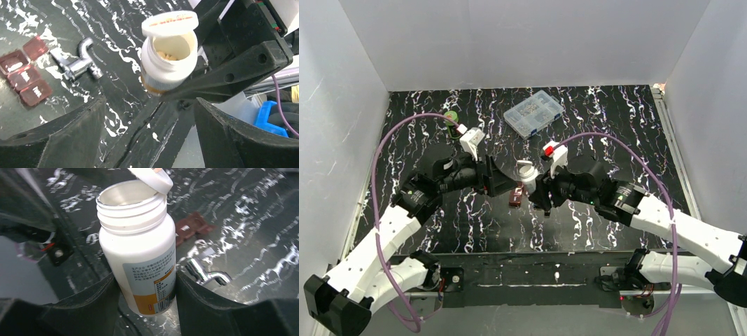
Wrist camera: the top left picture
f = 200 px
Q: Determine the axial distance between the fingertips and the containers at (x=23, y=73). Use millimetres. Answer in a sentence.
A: Depth-wise, along the approach, the containers at (x=23, y=73) lies in front of the fingers by 110 mm.
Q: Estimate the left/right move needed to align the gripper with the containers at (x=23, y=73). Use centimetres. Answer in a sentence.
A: The off-center distance of the containers at (x=23, y=73) from the gripper centerline is 19.3 cm to the left.
